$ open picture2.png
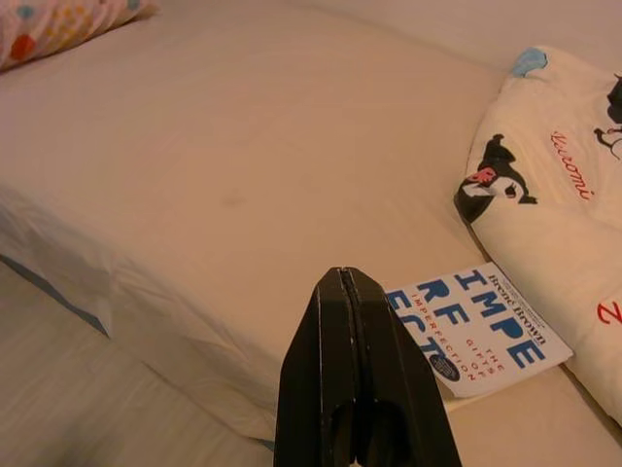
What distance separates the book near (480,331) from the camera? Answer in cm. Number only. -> 41.6
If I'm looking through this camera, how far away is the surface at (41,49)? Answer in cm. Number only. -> 77.0
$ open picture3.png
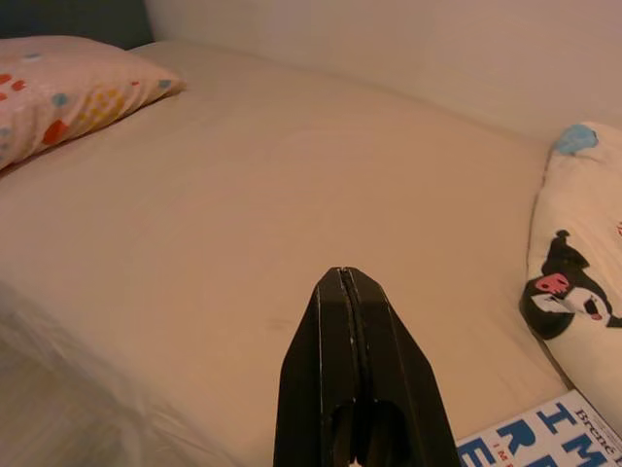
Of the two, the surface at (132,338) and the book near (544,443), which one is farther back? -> surface at (132,338)
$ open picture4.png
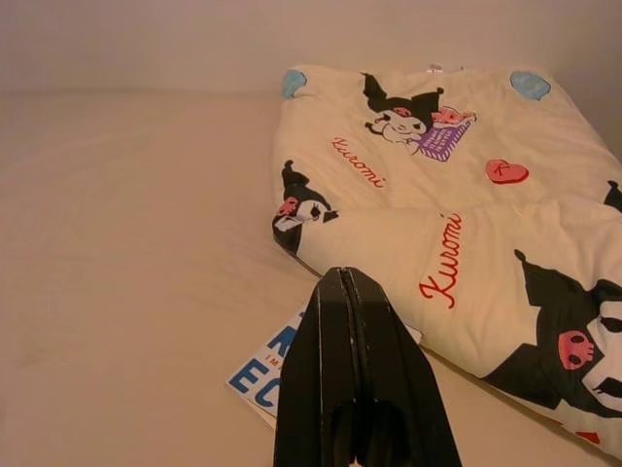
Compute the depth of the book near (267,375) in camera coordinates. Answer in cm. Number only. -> 43.0
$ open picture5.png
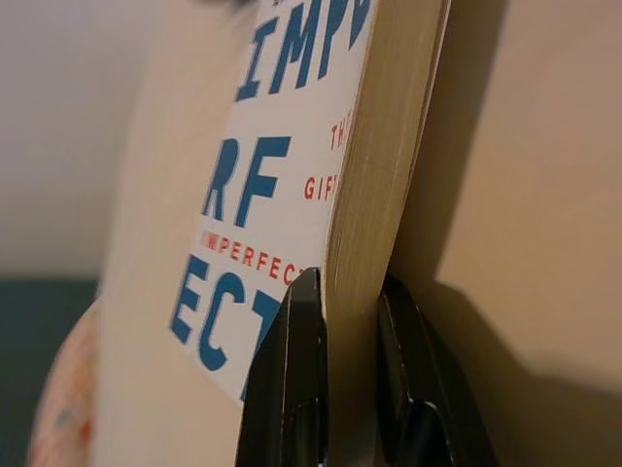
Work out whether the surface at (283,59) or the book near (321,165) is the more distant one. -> surface at (283,59)
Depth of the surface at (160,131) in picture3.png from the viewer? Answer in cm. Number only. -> 77.6
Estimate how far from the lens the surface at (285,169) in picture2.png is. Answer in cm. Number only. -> 56.3
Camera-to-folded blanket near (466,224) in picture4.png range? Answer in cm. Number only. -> 53.1
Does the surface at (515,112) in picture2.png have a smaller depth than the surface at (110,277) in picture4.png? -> no
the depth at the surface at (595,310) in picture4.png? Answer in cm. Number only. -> 42.8
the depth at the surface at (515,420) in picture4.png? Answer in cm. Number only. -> 43.4
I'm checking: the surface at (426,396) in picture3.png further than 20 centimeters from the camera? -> no
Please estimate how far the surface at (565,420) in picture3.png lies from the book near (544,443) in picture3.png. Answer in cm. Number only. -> 4.0
